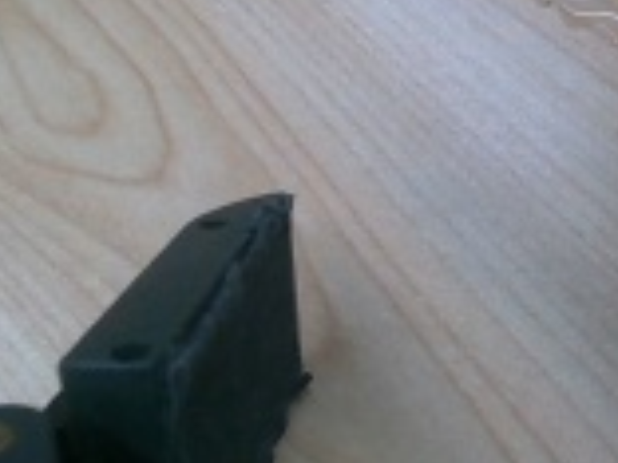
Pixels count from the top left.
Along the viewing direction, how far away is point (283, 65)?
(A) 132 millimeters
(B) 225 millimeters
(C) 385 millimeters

A

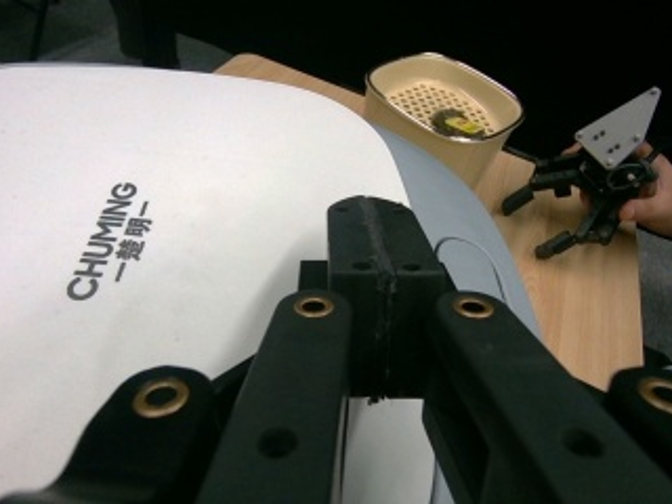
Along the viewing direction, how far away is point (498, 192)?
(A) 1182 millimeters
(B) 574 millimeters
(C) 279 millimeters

B

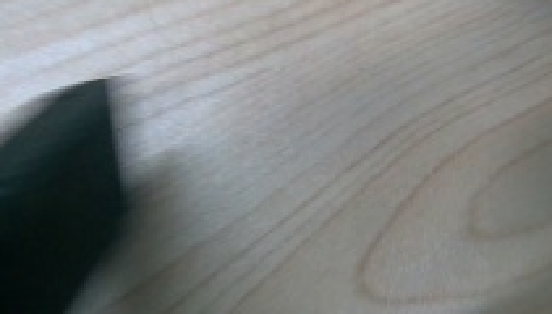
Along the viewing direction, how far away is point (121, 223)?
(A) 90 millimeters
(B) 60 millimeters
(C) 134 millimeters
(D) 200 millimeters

A

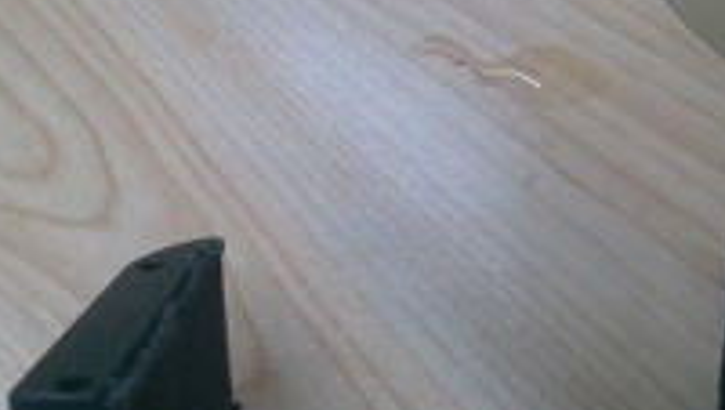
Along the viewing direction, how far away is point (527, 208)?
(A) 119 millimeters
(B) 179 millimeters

A

